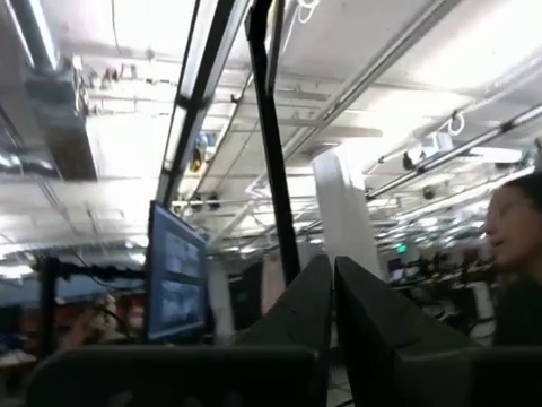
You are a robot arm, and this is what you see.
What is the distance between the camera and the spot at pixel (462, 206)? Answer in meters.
4.741m
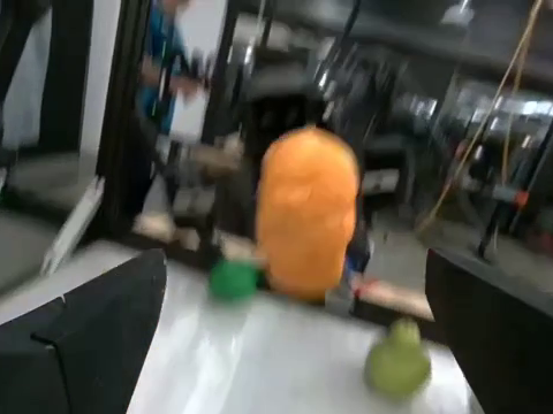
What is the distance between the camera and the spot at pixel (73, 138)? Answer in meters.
3.653m
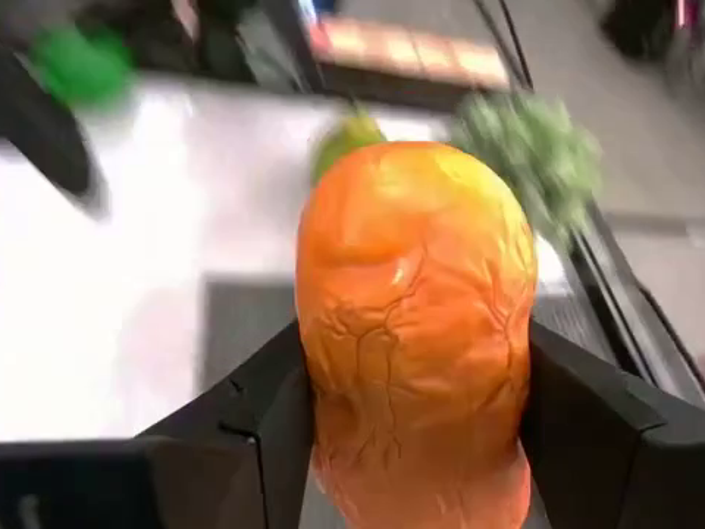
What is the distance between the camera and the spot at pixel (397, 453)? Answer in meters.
0.086m
